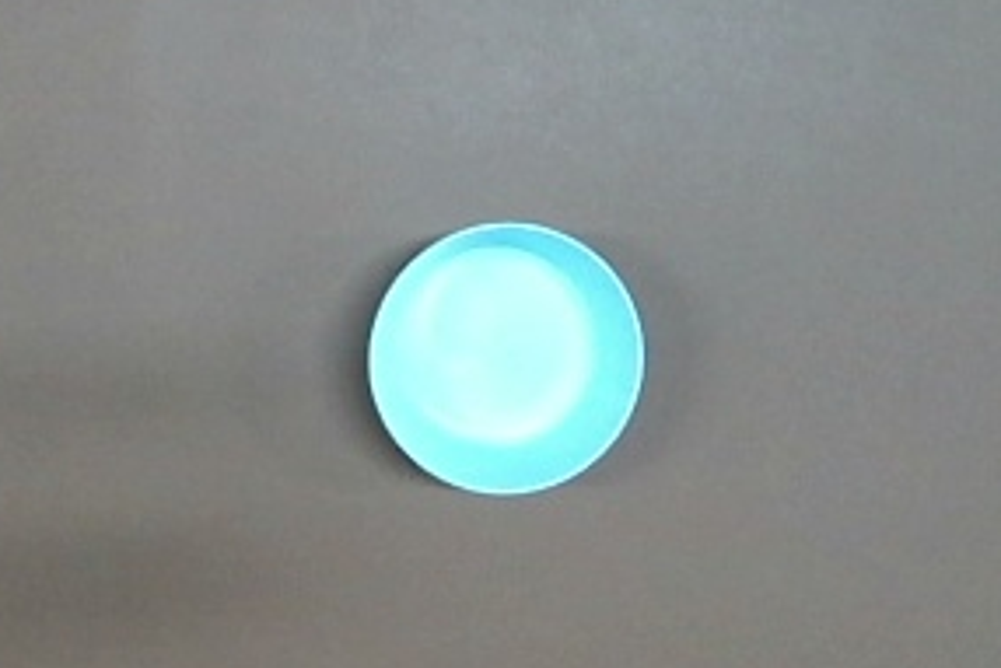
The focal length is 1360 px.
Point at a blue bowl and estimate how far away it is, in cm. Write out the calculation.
Position in the image: (505, 337)
Edges: (369, 360), (642, 360)
Size in the image = 642 - 369 = 273 px
Real size: about 12.3 cm
Depth = focal length * real size / size in the image = 1360 * 12.3 / 273 = 61.3 cm
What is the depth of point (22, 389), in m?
0.638
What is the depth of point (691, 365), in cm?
64.0
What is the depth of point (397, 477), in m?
0.646
